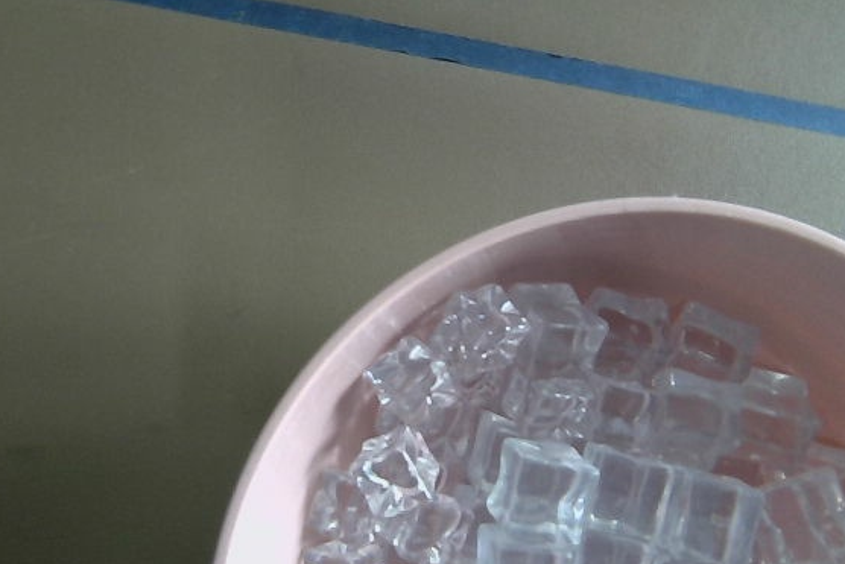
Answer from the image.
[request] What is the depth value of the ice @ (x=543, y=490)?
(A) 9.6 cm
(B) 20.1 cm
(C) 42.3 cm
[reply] B
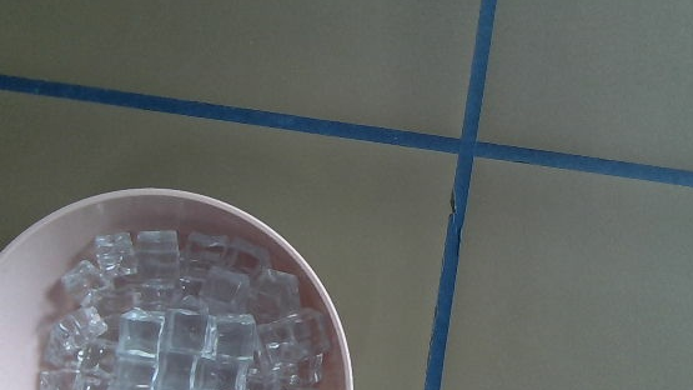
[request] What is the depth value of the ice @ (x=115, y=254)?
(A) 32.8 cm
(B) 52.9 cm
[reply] A
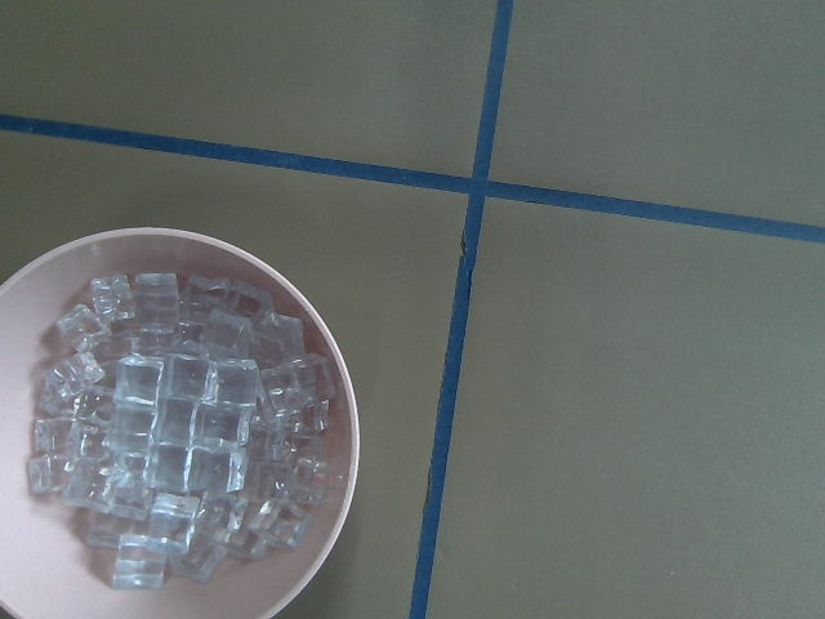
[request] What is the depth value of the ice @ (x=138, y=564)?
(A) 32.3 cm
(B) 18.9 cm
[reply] A
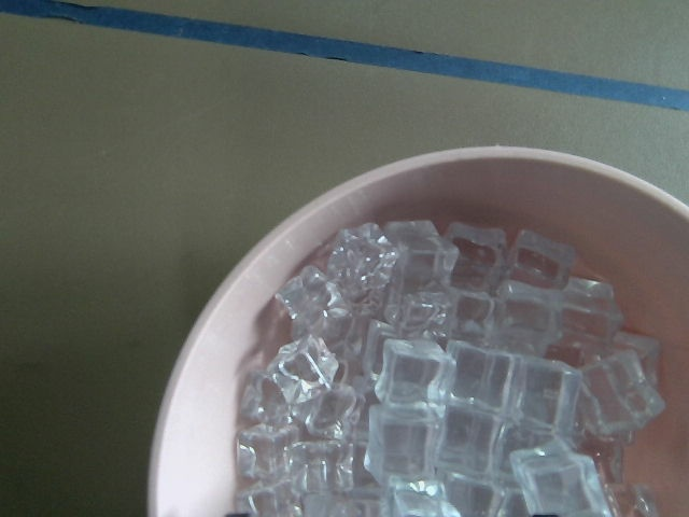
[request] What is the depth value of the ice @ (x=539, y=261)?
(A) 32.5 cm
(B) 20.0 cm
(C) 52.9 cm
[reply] B
